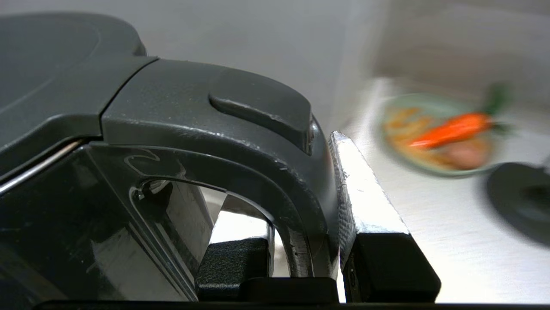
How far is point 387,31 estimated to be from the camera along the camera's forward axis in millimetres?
488

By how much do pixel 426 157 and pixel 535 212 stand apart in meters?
0.155

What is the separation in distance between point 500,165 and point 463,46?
207mm

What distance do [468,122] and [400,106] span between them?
114 mm

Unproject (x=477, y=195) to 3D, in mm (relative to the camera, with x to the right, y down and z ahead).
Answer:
(312, 53, 425)

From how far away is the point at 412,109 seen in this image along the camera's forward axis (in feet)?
1.698

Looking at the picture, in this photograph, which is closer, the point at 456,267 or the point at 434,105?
the point at 456,267

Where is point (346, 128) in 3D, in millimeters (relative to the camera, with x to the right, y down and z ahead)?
(135, -59, 521)

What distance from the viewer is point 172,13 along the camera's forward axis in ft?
1.400

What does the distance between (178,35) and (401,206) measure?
0.442m

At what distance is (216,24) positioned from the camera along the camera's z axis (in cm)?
47.8

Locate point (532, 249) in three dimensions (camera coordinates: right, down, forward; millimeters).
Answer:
(341, 117, 366)

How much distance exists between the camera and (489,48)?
0.458 metres

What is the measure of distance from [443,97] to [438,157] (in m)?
0.153

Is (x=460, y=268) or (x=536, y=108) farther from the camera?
(x=536, y=108)

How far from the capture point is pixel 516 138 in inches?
19.35

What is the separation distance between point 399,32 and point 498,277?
40.0 centimetres

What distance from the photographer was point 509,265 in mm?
352

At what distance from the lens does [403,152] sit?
460 millimetres

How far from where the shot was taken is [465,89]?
516 mm
